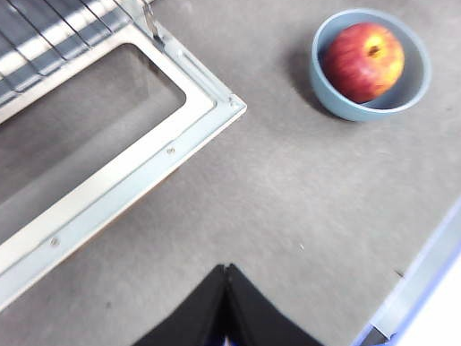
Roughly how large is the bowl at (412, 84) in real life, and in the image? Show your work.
Physical size ≈ 12.2 cm
Opposite edges: (311, 64), (430, 64)
Size in the image = 430 - 311 = 119 px
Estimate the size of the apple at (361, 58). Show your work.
Physical size ≈ 7.3 cm
Opposite edges: (338, 35), (390, 87)
Size in the image = sqrt((390 - 338)^2 + (87 - 35)^2) = 74 px
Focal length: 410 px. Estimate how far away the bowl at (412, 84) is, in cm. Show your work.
Distance = focal length * physical size / size in the image = 410 * 12.2 / 119 = 42.0 cm
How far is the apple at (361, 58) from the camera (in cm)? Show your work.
Distance = focal length * physical size / size in the image = 410 * 7.3 / 74 = 40.4 cm
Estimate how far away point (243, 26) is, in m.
0.465
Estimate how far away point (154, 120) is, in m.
0.415
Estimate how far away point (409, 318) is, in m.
0.384
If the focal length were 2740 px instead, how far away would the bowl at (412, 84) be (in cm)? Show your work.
Distance = focal length * physical size / size in the image = 2740 * 12.2 / 119 = 280.9 cm
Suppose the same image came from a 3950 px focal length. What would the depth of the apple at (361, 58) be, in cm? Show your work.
Distance = focal length * physical size / size in the image = 3950 * 7.3 / 74 = 389.7 cm
